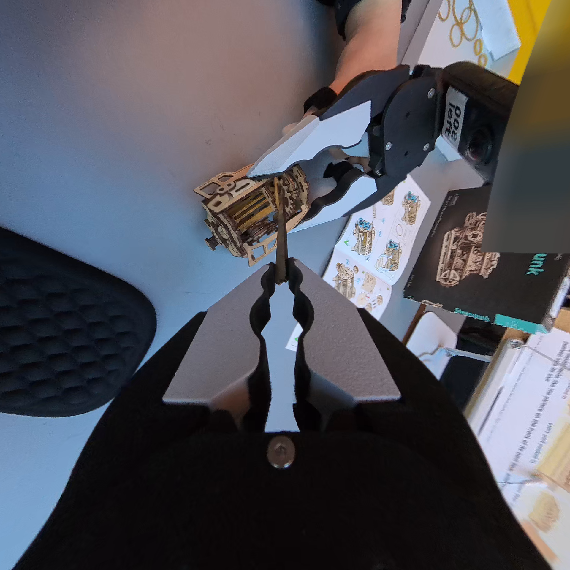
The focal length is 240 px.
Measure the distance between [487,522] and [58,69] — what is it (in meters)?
0.307

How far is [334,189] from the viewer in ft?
0.742

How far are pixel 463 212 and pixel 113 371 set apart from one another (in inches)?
19.72

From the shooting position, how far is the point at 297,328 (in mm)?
322

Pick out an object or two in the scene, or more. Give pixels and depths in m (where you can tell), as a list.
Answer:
- dark kit box (481, 256)
- thin wooden stick (281, 234): 0.162 m

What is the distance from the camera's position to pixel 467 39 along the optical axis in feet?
1.164

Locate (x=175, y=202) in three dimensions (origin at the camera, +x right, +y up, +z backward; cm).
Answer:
(-10.2, 7.7, -22.3)

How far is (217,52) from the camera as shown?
213 millimetres

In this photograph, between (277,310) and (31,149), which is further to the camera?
(277,310)

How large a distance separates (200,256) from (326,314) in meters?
0.187

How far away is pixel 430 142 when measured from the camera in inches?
8.19

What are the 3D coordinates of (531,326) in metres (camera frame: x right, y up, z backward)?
(0.277, -0.046, -0.268)

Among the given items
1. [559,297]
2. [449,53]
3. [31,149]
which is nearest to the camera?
[31,149]

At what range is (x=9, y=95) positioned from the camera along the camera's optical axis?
0.534 ft

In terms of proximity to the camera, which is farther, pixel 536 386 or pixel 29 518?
pixel 536 386

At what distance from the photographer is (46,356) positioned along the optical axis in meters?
0.188

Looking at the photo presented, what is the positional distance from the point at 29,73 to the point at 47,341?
0.191m

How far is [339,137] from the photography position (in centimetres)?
18.0
